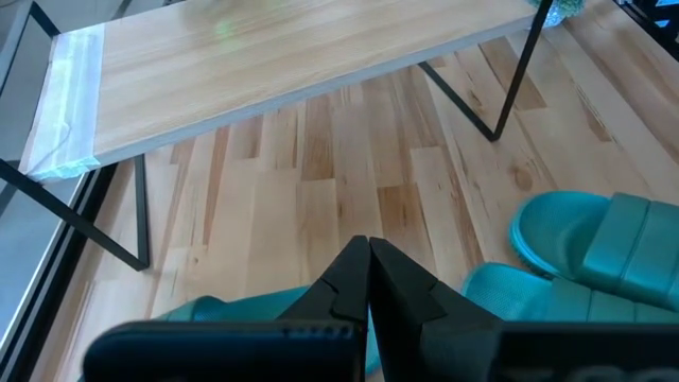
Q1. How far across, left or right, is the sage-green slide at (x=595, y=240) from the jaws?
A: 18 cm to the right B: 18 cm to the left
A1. A

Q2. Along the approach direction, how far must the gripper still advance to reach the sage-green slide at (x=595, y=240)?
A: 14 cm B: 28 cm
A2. A

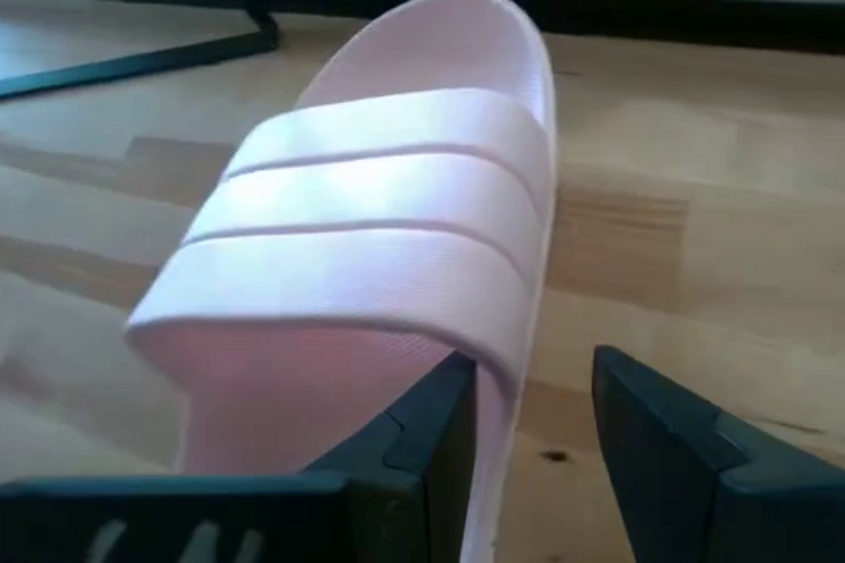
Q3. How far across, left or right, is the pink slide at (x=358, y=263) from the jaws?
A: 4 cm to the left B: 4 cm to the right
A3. A

